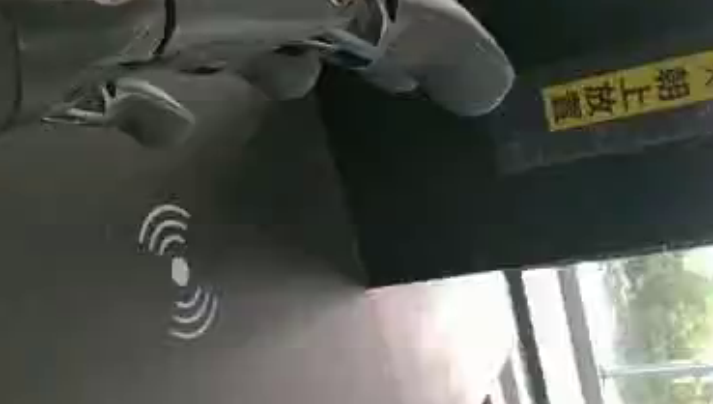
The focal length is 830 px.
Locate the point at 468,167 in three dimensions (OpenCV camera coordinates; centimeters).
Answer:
(5.5, -1.6, 41.9)

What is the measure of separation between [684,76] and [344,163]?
17.0 centimetres

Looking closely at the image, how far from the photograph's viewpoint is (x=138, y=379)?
0.294 meters

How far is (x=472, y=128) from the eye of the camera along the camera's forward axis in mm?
415

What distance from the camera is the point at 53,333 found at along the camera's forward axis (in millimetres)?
262

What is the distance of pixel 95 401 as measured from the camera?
0.272 meters

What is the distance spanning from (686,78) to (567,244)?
0.090m

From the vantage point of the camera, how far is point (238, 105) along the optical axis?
387 millimetres

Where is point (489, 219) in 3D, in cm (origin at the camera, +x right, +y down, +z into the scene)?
(6.6, 1.0, 42.0)

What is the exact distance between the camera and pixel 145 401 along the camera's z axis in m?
0.294

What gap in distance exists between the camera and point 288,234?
16.07 inches

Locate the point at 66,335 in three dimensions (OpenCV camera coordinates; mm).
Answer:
(-97, 44, 267)

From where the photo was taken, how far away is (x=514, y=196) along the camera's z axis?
0.413 m

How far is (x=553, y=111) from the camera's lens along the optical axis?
39.8cm

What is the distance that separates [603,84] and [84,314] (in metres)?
0.249
